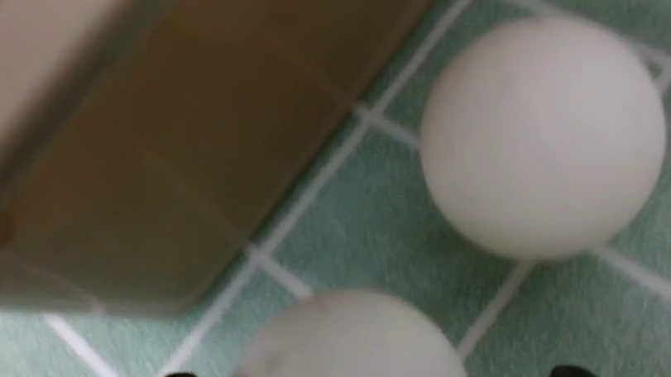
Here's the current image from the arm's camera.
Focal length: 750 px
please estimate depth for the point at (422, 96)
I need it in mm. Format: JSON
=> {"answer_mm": 154}
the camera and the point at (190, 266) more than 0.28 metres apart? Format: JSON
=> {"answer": false}
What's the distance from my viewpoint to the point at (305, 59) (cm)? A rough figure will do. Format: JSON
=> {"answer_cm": 13}
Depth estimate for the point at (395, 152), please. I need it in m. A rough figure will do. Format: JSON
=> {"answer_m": 0.15}
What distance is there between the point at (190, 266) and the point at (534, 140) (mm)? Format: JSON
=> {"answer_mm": 66}
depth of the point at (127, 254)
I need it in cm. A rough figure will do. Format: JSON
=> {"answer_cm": 12}
